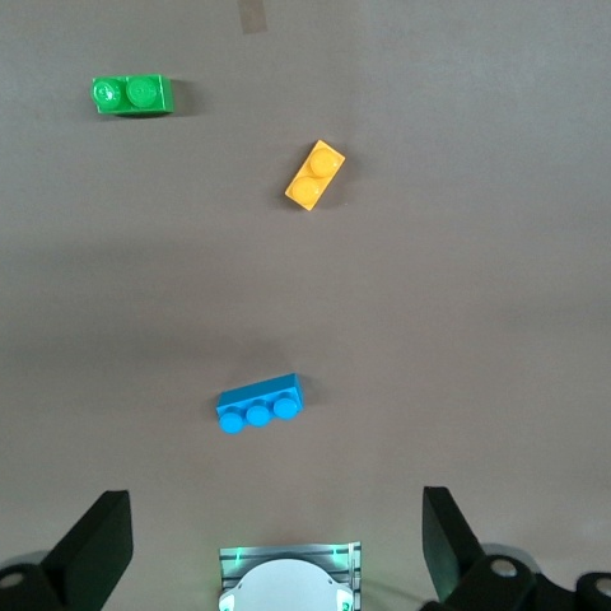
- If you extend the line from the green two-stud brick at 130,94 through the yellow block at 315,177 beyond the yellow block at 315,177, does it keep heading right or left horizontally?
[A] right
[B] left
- [A] right
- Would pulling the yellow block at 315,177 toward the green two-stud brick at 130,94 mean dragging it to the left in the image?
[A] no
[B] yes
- [B] yes
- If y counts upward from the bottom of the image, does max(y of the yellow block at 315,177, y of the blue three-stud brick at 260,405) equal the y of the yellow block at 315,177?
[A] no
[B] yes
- [B] yes
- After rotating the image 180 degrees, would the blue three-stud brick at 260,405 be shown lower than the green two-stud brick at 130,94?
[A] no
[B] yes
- [A] no
